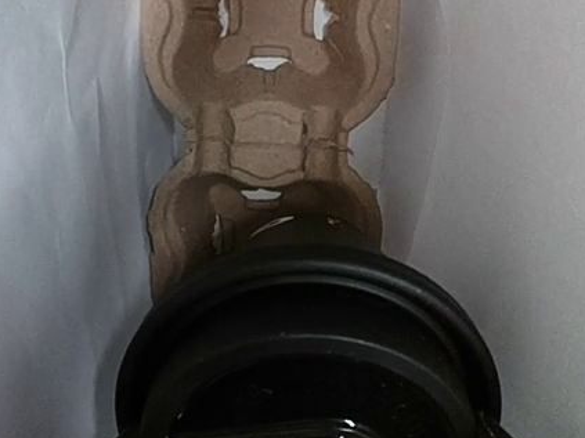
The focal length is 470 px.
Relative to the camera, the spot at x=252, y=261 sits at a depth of 3.4 in.
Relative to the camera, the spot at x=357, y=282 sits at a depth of 3.4 in.
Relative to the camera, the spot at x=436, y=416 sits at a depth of 3.1 in.
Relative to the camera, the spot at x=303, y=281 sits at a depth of 3.4 in.
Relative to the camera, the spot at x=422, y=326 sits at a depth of 3.4 in.
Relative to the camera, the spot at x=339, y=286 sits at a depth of 3.4 in.
